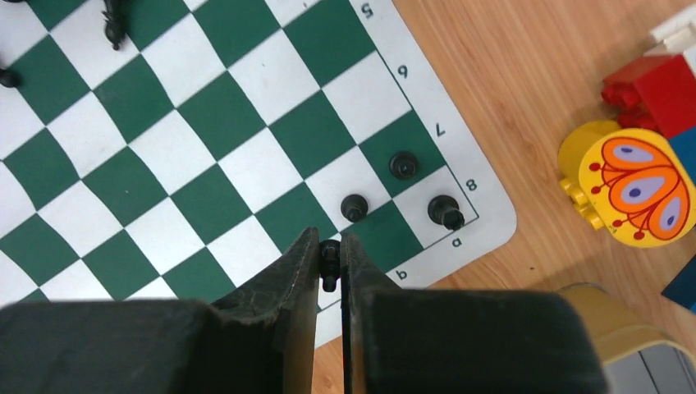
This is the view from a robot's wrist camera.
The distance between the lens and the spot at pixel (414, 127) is twenty centimetres.
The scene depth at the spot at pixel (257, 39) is nineteen centimetres.
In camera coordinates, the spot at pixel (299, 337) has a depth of nine centimetres.
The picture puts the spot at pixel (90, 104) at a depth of twenty centimetres.
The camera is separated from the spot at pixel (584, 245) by twenty-one centimetres.
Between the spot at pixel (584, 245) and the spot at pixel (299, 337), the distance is nineteen centimetres.
